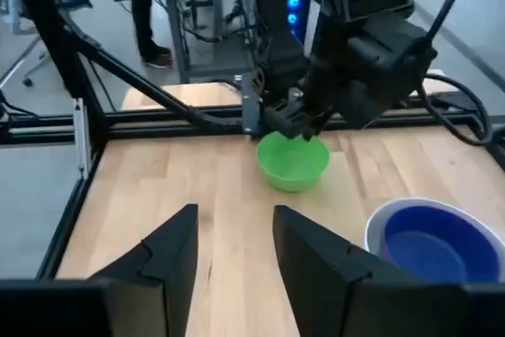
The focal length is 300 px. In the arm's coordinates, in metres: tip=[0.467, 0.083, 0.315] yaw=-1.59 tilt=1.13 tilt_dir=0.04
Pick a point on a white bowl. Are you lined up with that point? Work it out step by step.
White bowl: at (396, 205)
Going straight down, the gripper lands: below the image
Offset right in the image ≈ 0.208 m
Offset up in the image ≈ 0.189 m
Image right, in the arm's axes = (cos(yaw), sin(yaw)) = (cos(-1.59), sin(-1.59)) = (-0.019, -1.000)
Image up, in the arm's axes = (-sin(yaw), cos(yaw)) = (1.000, -0.019)
Move = offset right × image right + offset up × image up = 0.208 × (-0.019, -1.000) + 0.189 × (1.000, -0.019) = (0.185, -0.212) m
Goal = tip + move = (0.467, 0.083) + (0.185, -0.212) = (0.652, -0.129) m
Length of the move = √(0.185² + (-0.212)²) = 0.281 m
Lined up (within 0.02 m)? 0.281 ≥ 0.02, so no
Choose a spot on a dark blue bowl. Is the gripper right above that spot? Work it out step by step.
Dark blue bowl: at (433, 243)
Going straight down, the gripper lands: below the image
Offset right in the image ≈ 0.257 m
Offset up in the image ≈ 0.152 m
Image right, in the arm's axes = (cos(yaw), sin(yaw)) = (cos(-1.59), sin(-1.59)) = (-0.019, -1.000)
Image up, in the arm's axes = (-sin(yaw), cos(yaw)) = (1.000, -0.019)
Move = offset right × image right + offset up × image up = 0.257 × (-0.019, -1.000) + 0.152 × (1.000, -0.019) = (0.147, -0.260) m
Goal = tip + move = (0.467, 0.083) + (0.147, -0.260) = (0.614, -0.177) m
Length of the move = √(0.147² + (-0.260)²) = 0.299 m
Lined up (within 0.02 m)? 0.299 ≥ 0.02, so no
